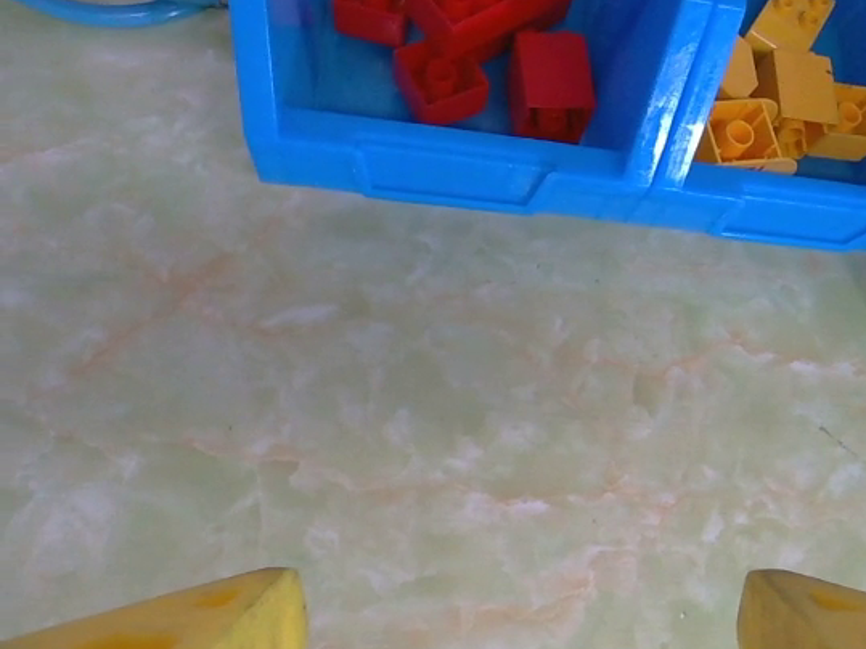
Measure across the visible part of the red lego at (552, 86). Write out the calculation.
Real span ≈ 3.8 cm
Opposite edges: (508, 86), (592, 86)
Apparent span = 592 - 508 = 84 px
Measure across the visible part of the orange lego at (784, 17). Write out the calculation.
Real span ≈ 3.2 cm
Opposite edges: (765, 5), (816, 39)
Apparent span = sqrt((816 - 765)^2 + (39 - 5)^2) = 61 px
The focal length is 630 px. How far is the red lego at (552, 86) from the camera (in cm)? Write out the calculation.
Distance from the camera = focal length * real span / apparent span = 630 * 3.8 / 84 = 28.5 cm
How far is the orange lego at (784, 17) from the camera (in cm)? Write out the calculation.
Distance from the camera = focal length * real span / apparent span = 630 * 3.2 / 61 = 33.0 cm
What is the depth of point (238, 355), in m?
0.255
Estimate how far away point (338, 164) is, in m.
0.239
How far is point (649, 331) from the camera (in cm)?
29.4
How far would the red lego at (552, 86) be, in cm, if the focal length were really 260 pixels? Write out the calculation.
Distance from the camera = focal length * real span / apparent span = 260 * 3.8 / 84 = 11.8 cm
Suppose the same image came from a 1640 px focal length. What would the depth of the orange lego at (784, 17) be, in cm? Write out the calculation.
Distance from the camera = focal length * real span / apparent span = 1640 * 3.2 / 61 = 86.0 cm
